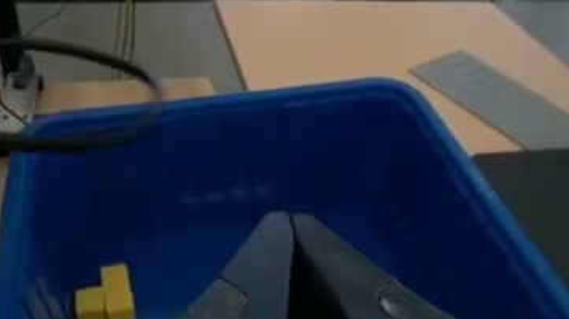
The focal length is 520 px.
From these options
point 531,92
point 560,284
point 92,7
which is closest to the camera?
point 560,284

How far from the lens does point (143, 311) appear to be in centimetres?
58.5

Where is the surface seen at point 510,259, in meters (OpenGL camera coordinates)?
(0.194, -0.086, -0.463)

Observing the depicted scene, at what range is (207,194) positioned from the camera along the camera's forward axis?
0.635 meters

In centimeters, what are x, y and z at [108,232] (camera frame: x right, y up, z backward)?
(-21.8, -9.0, -62.4)

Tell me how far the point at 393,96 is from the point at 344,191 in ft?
0.507

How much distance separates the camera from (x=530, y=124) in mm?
966

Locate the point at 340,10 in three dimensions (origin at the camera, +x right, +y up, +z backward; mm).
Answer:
(127, 344, -1194)

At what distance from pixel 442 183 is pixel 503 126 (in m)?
0.462

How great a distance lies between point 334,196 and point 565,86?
669mm

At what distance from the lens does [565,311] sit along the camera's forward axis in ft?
1.367

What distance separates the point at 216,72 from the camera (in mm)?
2355

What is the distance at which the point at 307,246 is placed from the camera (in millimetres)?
89

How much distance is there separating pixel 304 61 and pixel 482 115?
341mm

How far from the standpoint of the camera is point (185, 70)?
2.326 meters

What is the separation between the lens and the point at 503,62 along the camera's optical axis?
3.722 feet

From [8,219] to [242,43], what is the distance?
67.4 centimetres

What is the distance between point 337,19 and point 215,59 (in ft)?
4.468

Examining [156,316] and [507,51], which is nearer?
[156,316]

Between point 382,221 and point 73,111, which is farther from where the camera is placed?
point 382,221

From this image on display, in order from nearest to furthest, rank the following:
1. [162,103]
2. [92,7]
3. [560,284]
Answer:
[560,284] < [162,103] < [92,7]

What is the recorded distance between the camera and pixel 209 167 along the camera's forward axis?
60.9 centimetres

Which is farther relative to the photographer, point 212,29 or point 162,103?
point 212,29
